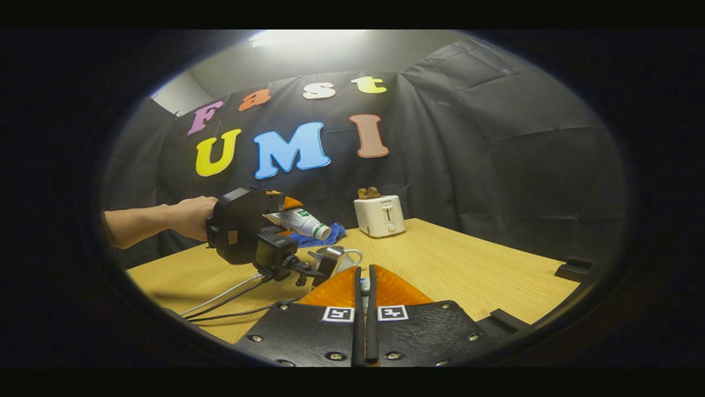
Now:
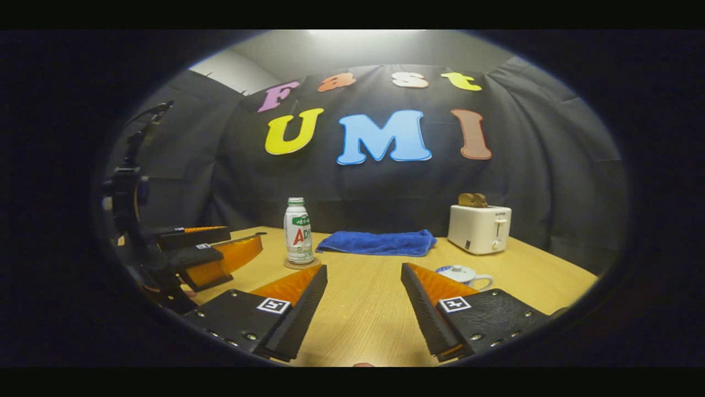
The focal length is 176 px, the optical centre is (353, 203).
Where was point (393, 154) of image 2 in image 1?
[299, 164]
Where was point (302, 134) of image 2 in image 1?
[225, 155]
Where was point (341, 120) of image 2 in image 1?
[256, 138]
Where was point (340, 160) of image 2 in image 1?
[257, 174]
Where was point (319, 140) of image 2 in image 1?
[240, 158]
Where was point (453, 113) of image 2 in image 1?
[351, 119]
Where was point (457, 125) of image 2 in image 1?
[354, 130]
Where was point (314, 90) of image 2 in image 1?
[235, 109]
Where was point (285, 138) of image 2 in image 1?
[211, 160]
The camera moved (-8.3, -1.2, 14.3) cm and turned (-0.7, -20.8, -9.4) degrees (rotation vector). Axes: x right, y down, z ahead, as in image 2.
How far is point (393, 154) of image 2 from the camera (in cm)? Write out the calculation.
In image 1: (299, 164)
Lens distortion: too large to triangulate
Depth by eye ≈ 66.6 cm
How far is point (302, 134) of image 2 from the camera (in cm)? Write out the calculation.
In image 1: (225, 155)
Lens distortion: too large to triangulate
Depth by eye ≈ 80.4 cm
